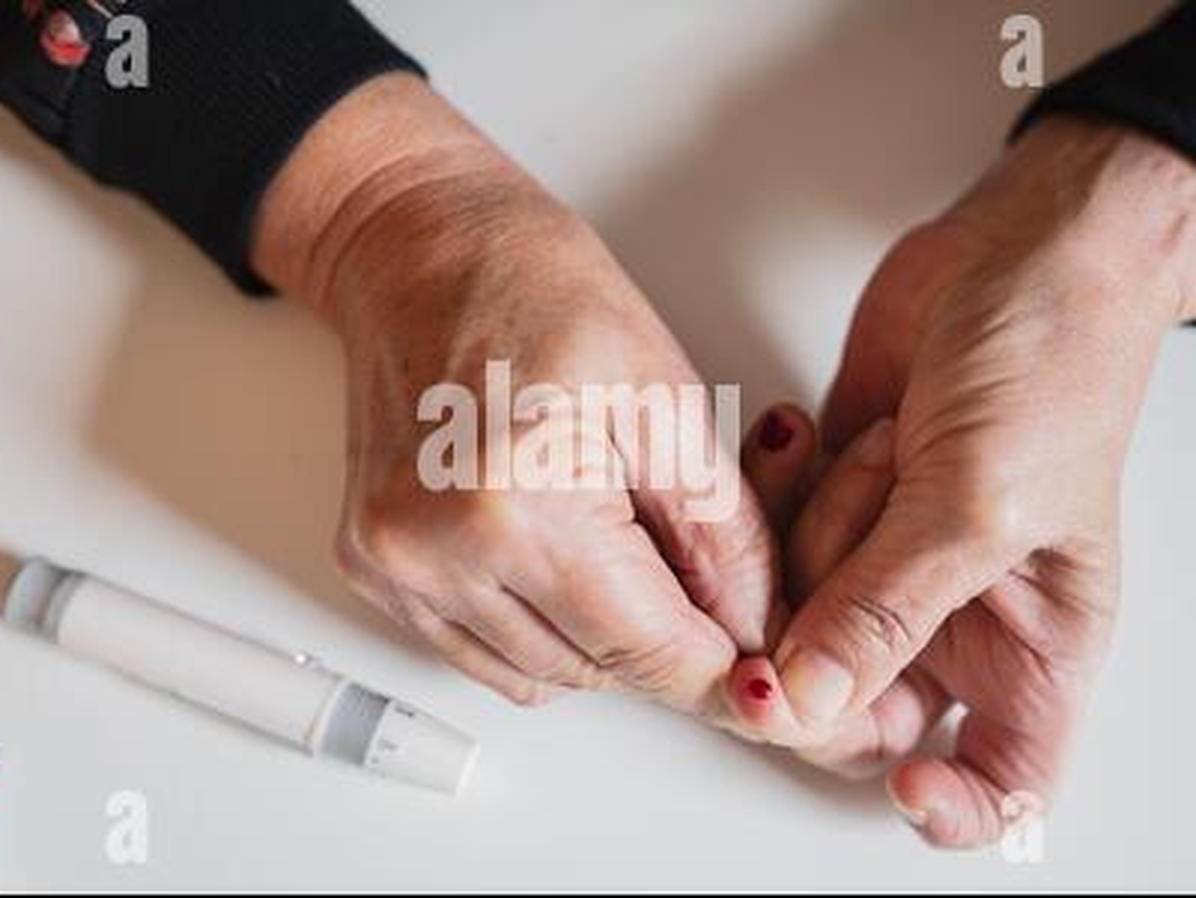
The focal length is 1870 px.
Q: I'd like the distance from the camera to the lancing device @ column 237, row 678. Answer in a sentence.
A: The depth of the lancing device @ column 237, row 678 is 38.4 centimetres.
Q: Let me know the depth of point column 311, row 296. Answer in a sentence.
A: The distance between the lens and point column 311, row 296 is 40.9 centimetres.
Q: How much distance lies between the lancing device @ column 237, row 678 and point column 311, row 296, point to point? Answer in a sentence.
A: Measured point to point, the lancing device @ column 237, row 678 and point column 311, row 296 are 8.5 centimetres apart.
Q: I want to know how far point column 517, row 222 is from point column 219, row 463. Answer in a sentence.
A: Point column 219, row 463 lies at a distance from point column 517, row 222 of about 8.5 centimetres.
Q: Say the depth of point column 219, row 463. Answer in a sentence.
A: Measured from the camera, point column 219, row 463 is 40.6 centimetres away.
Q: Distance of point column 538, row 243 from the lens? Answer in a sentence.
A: The camera is separated from point column 538, row 243 by 38.0 centimetres.
